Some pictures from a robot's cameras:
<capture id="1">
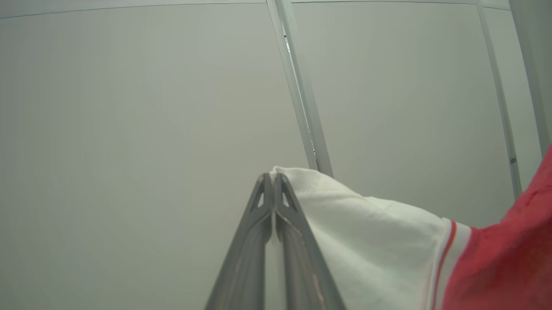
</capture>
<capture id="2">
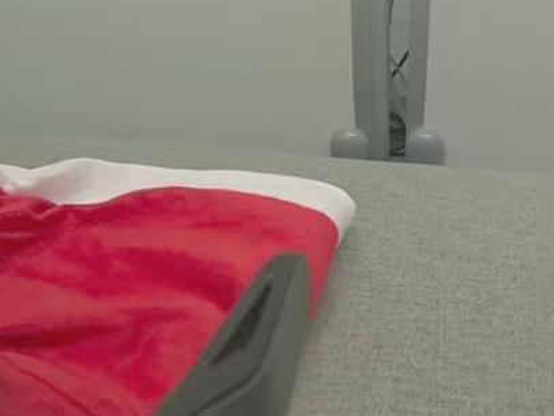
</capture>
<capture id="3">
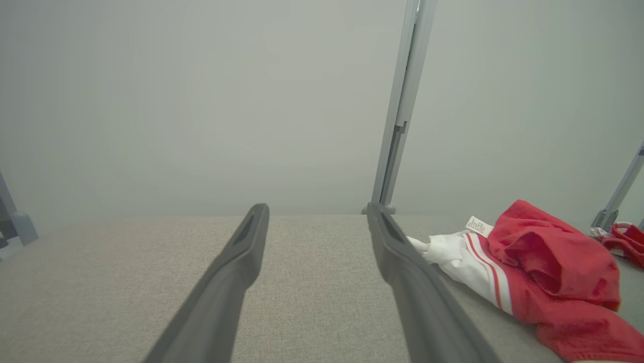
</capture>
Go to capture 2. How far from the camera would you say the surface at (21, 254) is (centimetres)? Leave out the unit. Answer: 26.6
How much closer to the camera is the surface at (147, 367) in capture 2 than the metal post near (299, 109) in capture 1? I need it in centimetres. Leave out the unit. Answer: 43.3
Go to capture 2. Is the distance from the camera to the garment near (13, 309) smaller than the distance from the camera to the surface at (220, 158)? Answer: Yes.
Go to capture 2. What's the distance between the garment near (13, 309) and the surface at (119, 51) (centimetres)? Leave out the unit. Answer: 49.1
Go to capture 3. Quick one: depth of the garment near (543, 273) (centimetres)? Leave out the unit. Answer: 23.3
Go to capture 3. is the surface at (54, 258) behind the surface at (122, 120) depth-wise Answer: No.
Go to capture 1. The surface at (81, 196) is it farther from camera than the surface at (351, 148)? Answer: No.
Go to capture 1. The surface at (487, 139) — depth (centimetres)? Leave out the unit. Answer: 83.8
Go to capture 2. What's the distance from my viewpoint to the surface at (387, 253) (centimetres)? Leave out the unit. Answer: 28.3
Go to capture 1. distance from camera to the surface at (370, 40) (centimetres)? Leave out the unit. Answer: 73.2
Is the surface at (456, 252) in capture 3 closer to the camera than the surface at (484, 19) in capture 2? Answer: Yes.
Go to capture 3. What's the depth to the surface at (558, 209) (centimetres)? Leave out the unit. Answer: 85.5
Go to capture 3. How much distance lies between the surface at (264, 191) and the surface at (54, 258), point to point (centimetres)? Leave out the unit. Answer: 43.3
